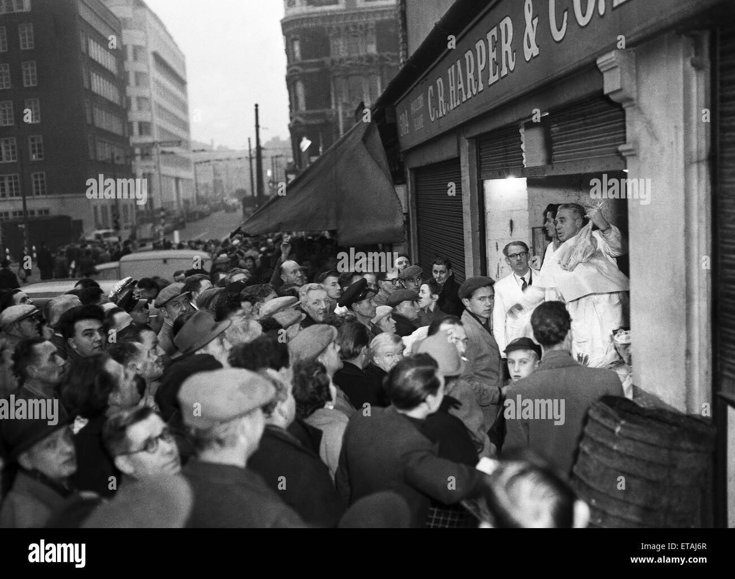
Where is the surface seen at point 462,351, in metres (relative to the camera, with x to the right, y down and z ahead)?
(0.62, 0.41, 5.23)

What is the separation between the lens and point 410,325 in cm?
688

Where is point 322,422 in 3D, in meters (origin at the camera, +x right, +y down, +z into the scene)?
(-0.23, 0.69, 4.16)

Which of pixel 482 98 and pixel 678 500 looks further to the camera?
pixel 482 98

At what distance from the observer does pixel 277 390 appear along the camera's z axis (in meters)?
3.62

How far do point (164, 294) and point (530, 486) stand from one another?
644 centimetres

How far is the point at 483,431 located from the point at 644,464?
1.67 m

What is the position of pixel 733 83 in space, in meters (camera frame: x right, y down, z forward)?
(1.82, -1.02, 3.96)

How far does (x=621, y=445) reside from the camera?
3.29m

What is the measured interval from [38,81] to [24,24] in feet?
14.3

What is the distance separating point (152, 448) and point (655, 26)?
3322 mm

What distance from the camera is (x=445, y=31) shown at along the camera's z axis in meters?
9.91

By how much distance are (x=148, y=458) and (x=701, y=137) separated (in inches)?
125

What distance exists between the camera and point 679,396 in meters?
4.38

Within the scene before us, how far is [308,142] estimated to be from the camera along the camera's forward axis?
89.1 ft

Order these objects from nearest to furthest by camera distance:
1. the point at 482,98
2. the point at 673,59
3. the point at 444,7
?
the point at 673,59, the point at 482,98, the point at 444,7

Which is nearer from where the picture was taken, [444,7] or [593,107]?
[593,107]

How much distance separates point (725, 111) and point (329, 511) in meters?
2.80

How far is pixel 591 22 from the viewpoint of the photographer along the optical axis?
5426 millimetres

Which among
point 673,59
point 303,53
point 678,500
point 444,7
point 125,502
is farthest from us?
point 303,53

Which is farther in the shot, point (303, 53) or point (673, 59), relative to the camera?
point (303, 53)

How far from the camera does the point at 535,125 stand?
7602mm

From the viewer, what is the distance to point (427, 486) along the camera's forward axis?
3180 mm
